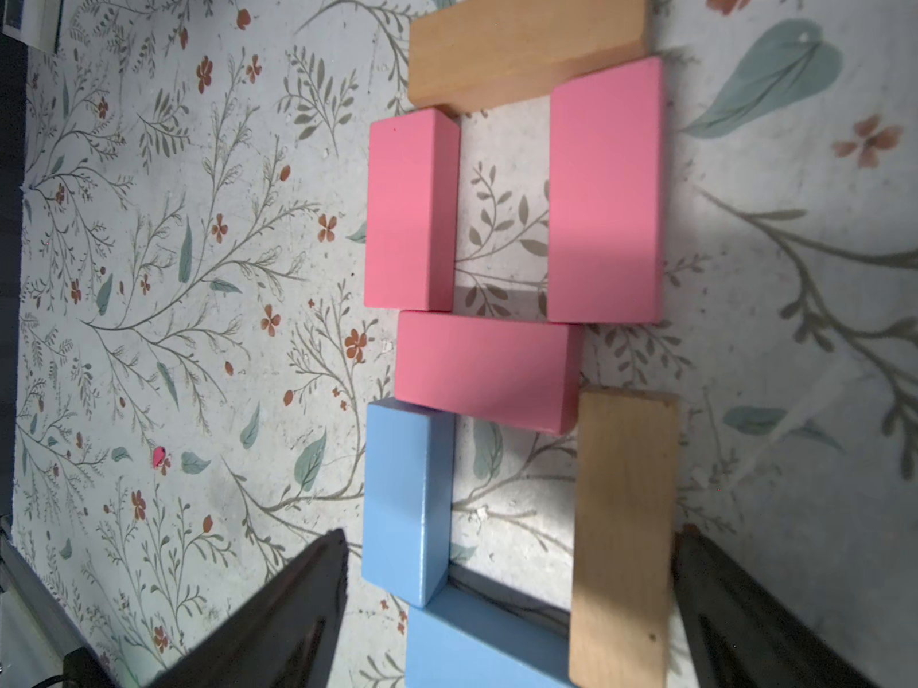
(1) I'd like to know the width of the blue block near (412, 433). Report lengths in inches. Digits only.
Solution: 1.2
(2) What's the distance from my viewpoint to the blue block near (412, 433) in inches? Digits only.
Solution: 5.0
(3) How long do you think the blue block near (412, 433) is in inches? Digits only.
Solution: 2.4
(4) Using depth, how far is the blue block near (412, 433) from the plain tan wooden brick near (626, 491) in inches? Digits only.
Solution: 2.7
